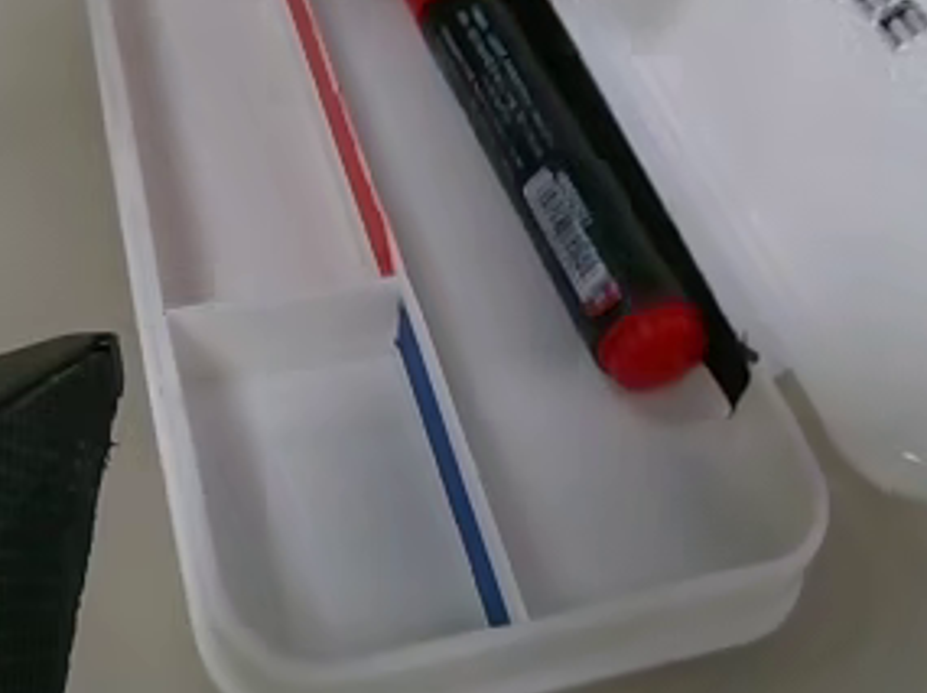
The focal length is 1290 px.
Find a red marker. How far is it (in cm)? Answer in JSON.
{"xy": [629, 310], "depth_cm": 18.6}
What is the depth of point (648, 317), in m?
0.184
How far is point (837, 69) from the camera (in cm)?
19.4
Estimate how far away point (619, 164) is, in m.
0.212
